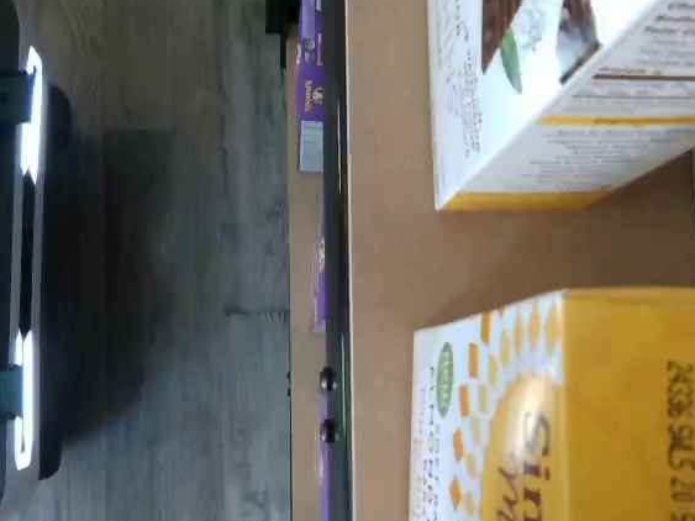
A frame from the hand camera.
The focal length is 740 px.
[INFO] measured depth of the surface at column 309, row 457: 89 cm
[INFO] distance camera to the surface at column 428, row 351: 22 cm
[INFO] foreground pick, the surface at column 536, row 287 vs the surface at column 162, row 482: the surface at column 536, row 287
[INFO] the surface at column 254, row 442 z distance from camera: 96 cm
